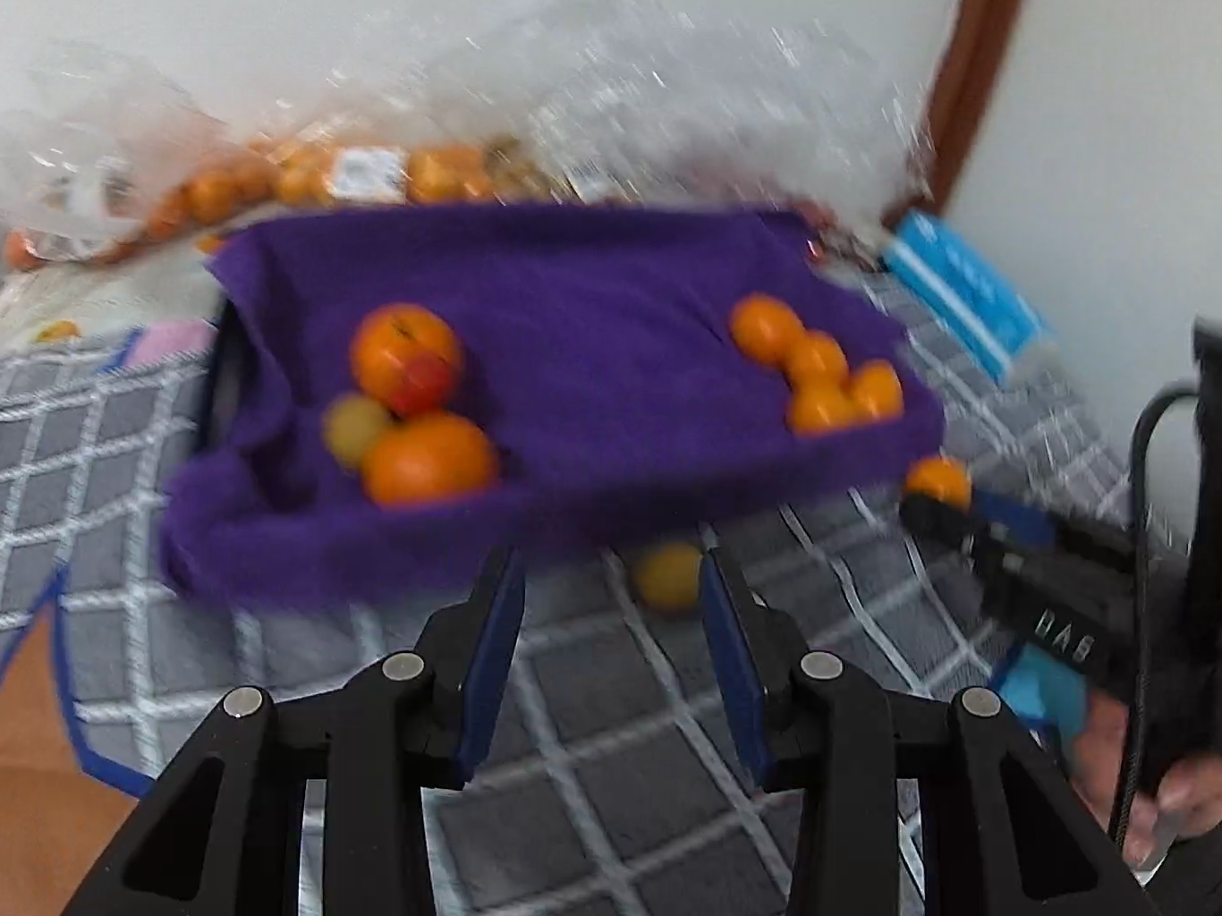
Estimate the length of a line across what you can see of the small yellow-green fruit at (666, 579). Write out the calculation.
True size ≈ 2.2 cm
Opposite edges: (666, 544), (666, 612)
Size in the image = 612 - 544 = 68 px
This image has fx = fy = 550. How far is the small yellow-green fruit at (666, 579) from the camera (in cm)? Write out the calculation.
Distance = focal length * true size / size in the image = 550 * 2.2 / 68 = 17.8 cm
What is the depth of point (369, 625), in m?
0.147
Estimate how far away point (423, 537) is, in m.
0.146
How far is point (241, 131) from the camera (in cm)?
32.4
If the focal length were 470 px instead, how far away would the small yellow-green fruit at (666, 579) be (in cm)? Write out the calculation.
Distance = focal length * true size / size in the image = 470 * 2.2 / 68 = 15.2 cm
